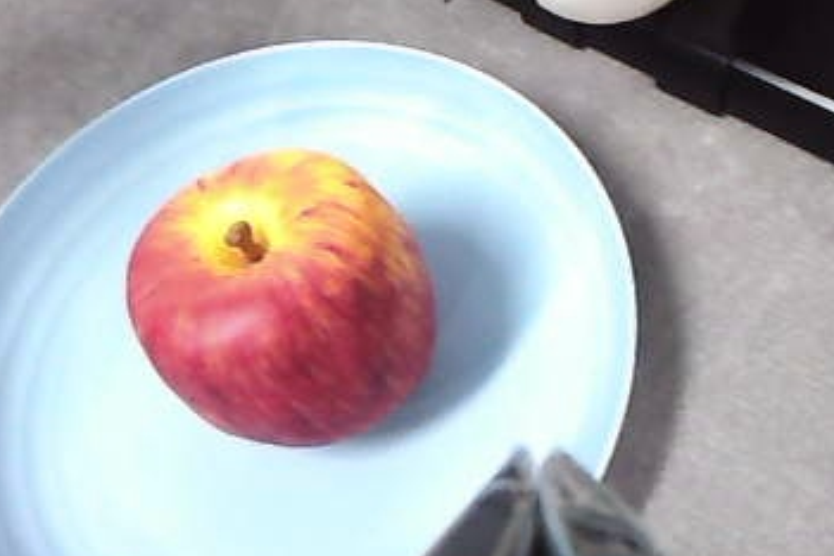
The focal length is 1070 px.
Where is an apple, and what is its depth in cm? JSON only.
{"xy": [281, 293], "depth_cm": 24.3}
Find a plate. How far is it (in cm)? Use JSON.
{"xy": [72, 495], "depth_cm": 29.6}
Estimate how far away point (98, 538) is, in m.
0.289
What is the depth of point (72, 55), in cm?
38.3
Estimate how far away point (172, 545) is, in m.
0.287
